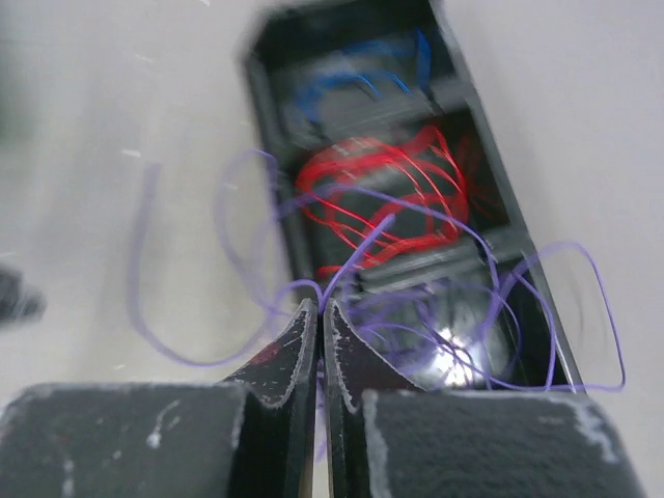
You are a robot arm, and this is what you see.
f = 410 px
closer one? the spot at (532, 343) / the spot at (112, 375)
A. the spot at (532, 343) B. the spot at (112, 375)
A. the spot at (532, 343)
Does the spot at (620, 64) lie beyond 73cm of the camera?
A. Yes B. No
B. No
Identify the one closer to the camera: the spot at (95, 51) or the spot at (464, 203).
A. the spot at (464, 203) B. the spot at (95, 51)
A. the spot at (464, 203)
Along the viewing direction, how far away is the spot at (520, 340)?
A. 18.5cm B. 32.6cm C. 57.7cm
B. 32.6cm
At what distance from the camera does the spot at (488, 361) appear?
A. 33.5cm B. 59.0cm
A. 33.5cm
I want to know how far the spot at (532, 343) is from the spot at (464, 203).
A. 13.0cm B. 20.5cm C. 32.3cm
A. 13.0cm
